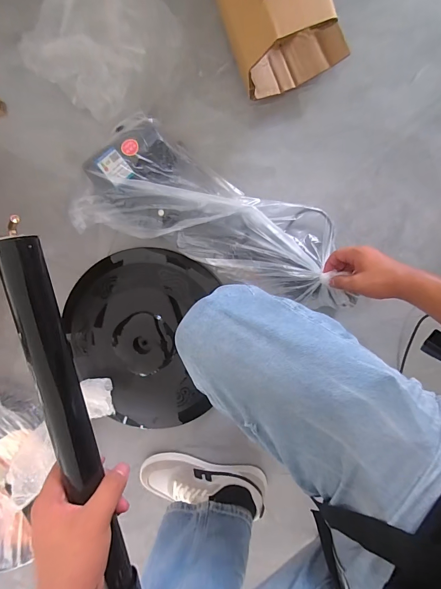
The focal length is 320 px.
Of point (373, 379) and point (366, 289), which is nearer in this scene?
point (373, 379)

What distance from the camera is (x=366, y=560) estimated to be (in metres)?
0.343

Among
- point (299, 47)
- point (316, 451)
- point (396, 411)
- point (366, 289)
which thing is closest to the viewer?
point (396, 411)

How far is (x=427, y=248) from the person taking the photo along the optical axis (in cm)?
64.2

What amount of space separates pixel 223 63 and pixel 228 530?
0.858m

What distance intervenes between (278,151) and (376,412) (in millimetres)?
516

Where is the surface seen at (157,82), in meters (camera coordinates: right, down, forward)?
(-0.115, -0.386, 0.586)

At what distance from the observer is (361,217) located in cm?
65.3

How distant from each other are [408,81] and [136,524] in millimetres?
1078

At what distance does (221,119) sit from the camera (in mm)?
648

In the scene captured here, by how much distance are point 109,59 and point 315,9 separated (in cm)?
33.6

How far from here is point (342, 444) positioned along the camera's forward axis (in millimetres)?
352

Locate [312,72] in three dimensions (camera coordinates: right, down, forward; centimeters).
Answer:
(17.1, -41.4, 60.0)

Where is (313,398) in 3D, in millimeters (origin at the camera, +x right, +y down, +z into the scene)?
(104, 116, 360)

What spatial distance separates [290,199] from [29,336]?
0.534m

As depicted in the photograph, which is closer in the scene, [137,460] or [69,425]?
[69,425]

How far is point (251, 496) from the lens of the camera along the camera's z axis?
2.114ft

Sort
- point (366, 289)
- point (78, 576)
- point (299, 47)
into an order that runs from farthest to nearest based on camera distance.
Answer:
point (299, 47), point (366, 289), point (78, 576)

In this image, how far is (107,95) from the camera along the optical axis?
0.549 meters

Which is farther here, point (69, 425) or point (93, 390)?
point (93, 390)

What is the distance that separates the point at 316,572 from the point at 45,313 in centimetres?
45.0

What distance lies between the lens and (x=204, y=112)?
646 mm

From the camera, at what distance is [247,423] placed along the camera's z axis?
0.415 metres
